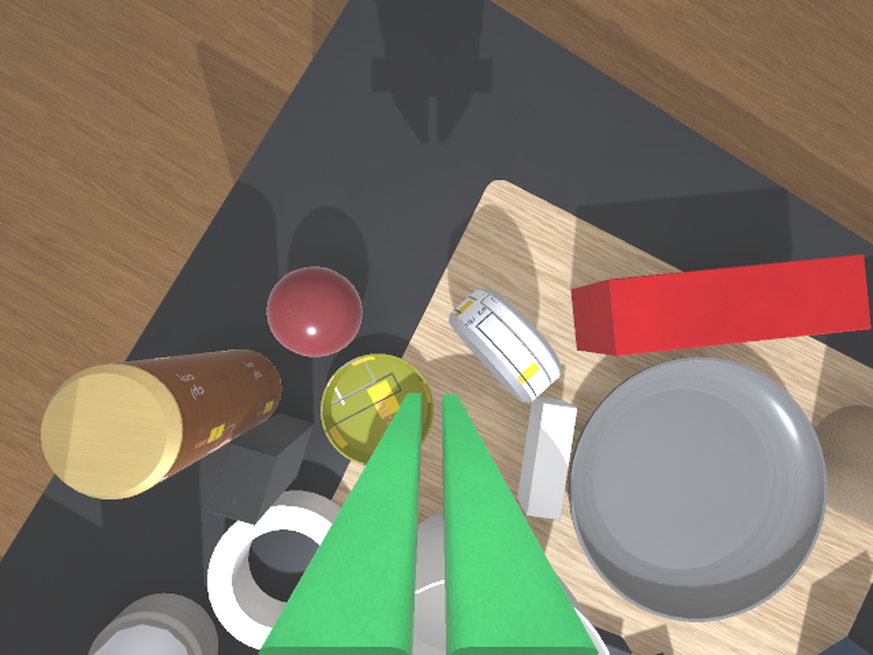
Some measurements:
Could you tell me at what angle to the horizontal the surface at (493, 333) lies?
roughly 23 deg
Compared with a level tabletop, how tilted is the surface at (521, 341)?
roughly 2 deg
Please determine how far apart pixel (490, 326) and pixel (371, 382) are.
roughly 0.124 m
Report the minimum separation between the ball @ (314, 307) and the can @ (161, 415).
roughly 0.028 m
